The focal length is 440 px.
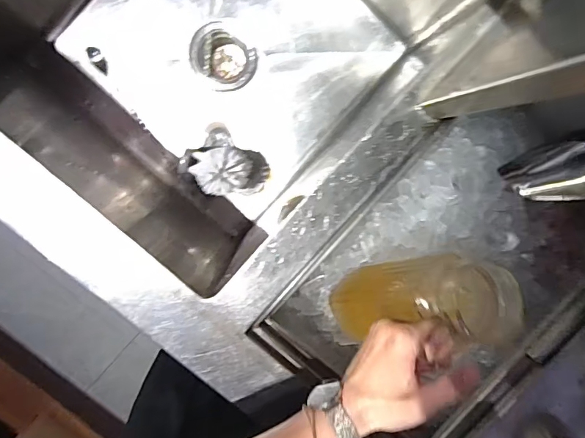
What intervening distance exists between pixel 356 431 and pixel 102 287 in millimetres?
300

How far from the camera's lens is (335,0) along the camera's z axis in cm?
72.1

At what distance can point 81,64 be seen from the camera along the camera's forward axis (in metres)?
0.723

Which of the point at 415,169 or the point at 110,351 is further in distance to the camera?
the point at 110,351

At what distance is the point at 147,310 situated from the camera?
48.5 cm

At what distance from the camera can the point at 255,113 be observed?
760mm

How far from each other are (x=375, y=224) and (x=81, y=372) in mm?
1068

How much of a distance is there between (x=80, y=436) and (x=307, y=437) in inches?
45.03

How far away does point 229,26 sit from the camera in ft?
2.379

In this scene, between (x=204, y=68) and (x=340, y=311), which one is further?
(x=204, y=68)

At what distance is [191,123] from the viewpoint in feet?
2.481

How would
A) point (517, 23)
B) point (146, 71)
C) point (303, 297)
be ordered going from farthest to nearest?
point (146, 71), point (303, 297), point (517, 23)

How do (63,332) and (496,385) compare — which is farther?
(63,332)

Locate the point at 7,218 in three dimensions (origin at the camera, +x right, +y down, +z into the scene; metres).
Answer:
(-0.281, -0.001, 0.458)

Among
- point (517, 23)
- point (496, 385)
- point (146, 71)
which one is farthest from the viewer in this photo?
point (146, 71)

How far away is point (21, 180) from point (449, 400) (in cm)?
43.8

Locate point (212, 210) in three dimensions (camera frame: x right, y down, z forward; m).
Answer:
(-0.133, -0.015, 0.756)

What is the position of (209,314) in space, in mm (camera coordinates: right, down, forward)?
(-88, 102, 485)

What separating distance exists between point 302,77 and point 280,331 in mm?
432

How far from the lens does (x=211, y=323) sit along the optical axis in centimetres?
48.9

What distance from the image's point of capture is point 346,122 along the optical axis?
2.448 feet

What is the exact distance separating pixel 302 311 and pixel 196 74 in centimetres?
42.9

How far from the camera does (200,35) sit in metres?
0.732
